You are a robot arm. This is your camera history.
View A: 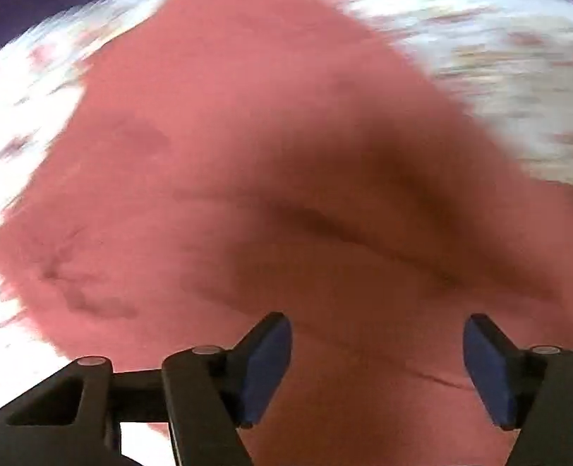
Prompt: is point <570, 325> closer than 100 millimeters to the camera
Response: no

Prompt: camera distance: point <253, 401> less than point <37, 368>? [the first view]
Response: yes

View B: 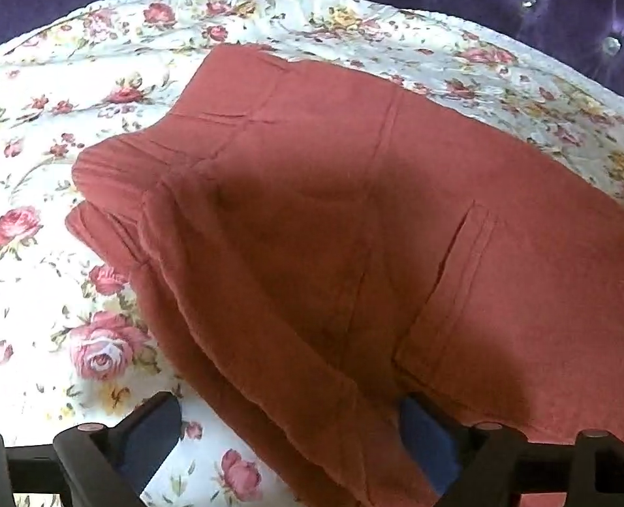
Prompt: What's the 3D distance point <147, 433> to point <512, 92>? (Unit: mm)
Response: The actual distance between point <147, 433> and point <512, 92> is close to 356 millimeters.

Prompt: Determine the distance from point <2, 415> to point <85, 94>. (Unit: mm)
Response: The actual distance between point <2, 415> and point <85, 94> is close to 183 millimeters.

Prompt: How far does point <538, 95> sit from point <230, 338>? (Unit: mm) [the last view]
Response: As the crow flies, point <230, 338> to point <538, 95> is 339 millimeters.

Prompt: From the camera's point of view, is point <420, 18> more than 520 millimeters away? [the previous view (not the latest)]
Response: no

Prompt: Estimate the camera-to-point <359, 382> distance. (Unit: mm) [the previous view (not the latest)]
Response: Measured from the camera, point <359, 382> is 217 millimeters away.

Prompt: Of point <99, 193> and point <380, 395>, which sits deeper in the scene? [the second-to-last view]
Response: Between point <380, 395> and point <99, 193>, the one that lies farther from the camera is point <99, 193>.

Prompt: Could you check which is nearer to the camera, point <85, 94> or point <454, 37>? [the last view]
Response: Of point <85, 94> and point <454, 37>, the one in front from the camera's view is point <85, 94>.

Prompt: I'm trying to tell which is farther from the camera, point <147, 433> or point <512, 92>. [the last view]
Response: Of point <147, 433> and point <512, 92>, the one sitting further away is point <512, 92>.

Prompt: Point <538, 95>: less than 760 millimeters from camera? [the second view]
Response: yes

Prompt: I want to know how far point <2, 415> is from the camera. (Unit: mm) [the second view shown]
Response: The estimated depth of point <2, 415> from the camera is 143 millimeters.

